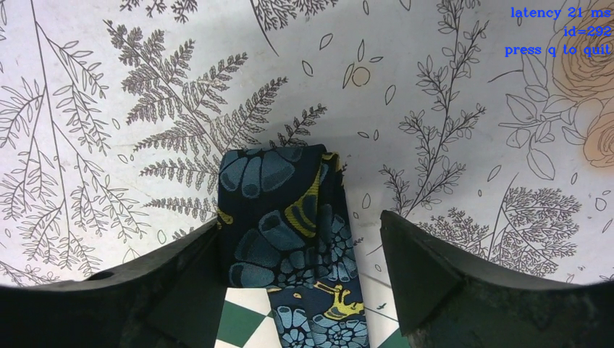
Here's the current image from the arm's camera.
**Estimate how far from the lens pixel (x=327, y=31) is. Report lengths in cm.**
Roughly 11.7 cm

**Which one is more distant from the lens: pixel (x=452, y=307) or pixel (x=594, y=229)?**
Pixel (x=594, y=229)

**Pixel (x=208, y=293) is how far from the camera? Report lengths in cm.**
Roughly 10.6 cm

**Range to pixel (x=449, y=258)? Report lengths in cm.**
Roughly 8.7 cm

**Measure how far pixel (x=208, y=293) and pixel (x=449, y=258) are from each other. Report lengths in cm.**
Roughly 7.8 cm

